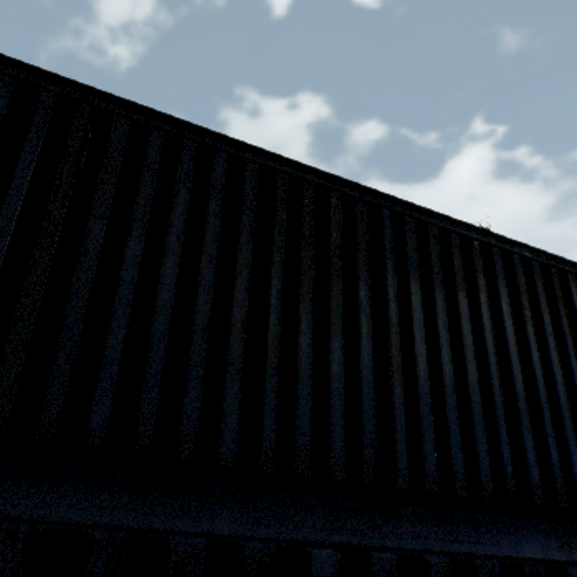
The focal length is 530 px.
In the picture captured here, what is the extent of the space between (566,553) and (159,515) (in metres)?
2.15

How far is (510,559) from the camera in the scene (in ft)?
8.89

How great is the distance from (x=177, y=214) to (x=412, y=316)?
2.35 m

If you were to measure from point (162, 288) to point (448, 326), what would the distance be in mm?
2824

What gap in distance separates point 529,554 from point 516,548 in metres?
0.09

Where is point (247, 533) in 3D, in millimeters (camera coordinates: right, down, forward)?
(-170, 944, 2127)

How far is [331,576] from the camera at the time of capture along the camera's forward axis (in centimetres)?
225

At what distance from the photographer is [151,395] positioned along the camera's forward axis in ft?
11.7

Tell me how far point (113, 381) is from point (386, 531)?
1.95m

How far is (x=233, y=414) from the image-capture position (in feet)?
12.5

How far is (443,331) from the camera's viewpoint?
16.9 feet

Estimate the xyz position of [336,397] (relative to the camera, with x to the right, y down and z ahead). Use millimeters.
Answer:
(361, 849, 4294)

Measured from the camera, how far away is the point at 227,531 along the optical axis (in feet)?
6.86

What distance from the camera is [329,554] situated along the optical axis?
89.5 inches

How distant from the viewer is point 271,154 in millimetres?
4868

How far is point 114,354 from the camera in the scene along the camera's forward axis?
3.55 meters

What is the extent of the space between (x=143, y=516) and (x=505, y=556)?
5.83ft

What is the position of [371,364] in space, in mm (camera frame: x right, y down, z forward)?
(677, 627, 4577)
